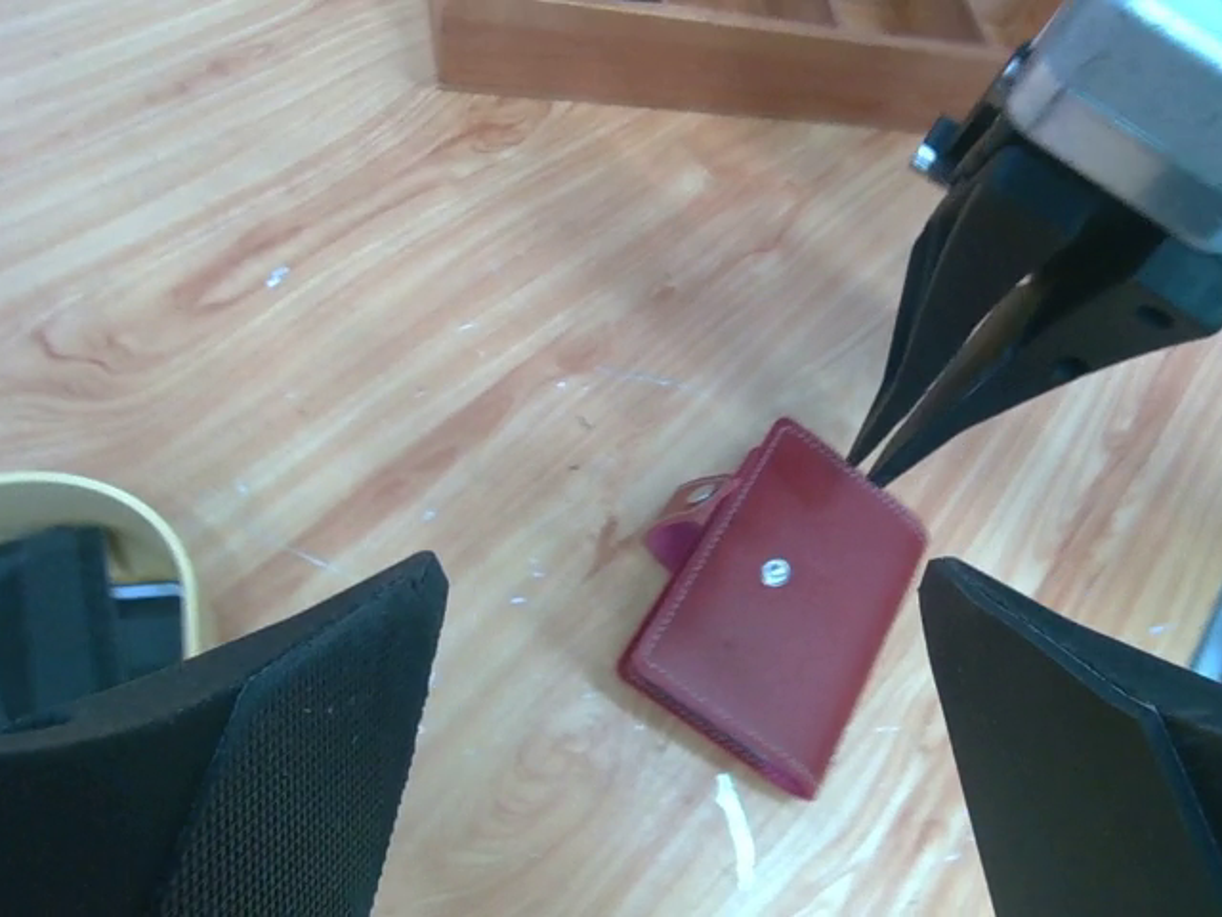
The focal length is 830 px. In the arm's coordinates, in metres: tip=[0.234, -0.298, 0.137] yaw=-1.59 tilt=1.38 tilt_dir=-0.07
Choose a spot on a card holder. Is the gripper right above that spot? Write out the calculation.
Card holder: pixel (787, 545)
Spot straight below the gripper: (568, 711)
Offset right in the picture ≈ 0.064 m
Offset up in the picture ≈ 0.053 m
Picture right, in the arm's axes = (cos(yaw), sin(yaw)) = (cos(-1.59), sin(-1.59)) = (-0.019, -1.000)
Picture up, in the arm's axes = (-sin(yaw), cos(yaw)) = (1.000, -0.019)
Move = offset right × picture right + offset up × picture up = 0.064 × (-0.019, -1.000) + 0.053 × (1.000, -0.019) = (0.052, -0.065) m
New position = tip + move = (0.234, -0.298) + (0.052, -0.065) = (0.286, -0.363) m
Length of the move = √(0.052² + (-0.065)²) = 0.083 m
Lined up (within 0.02 m)? 0.083 ≥ 0.02, so no
